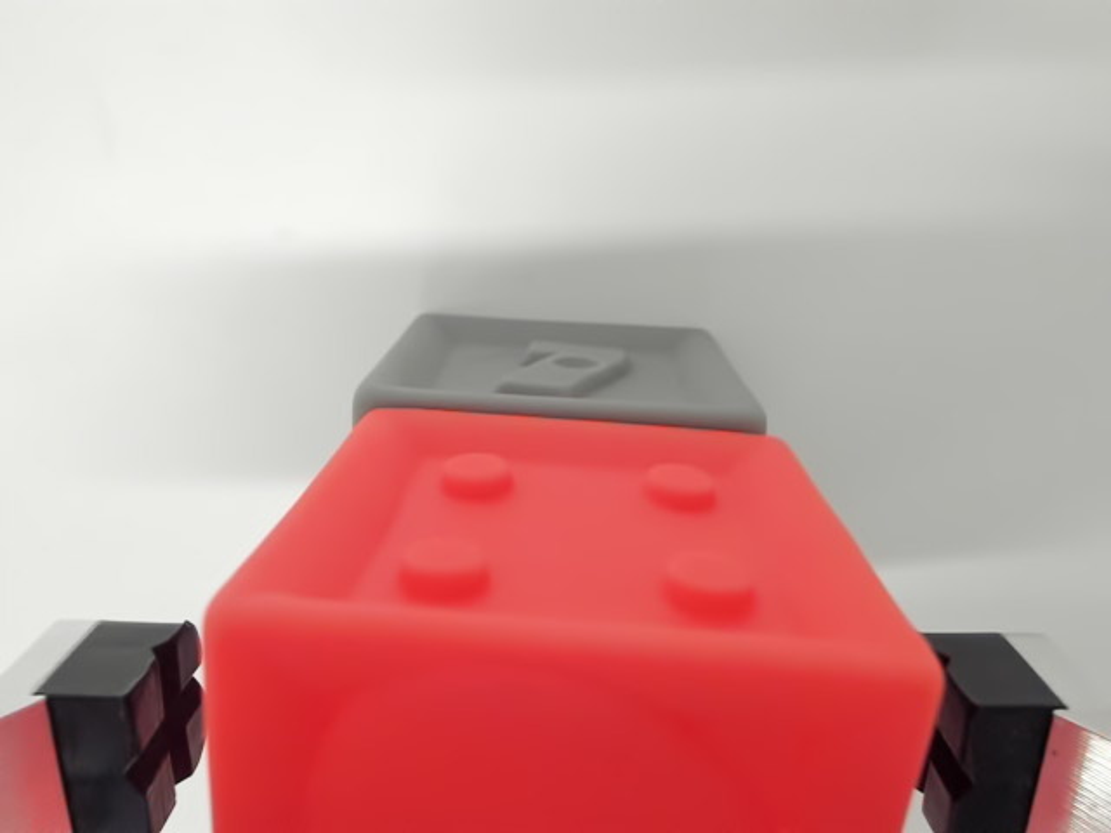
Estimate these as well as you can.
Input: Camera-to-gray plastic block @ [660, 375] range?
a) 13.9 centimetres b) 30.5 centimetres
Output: a)
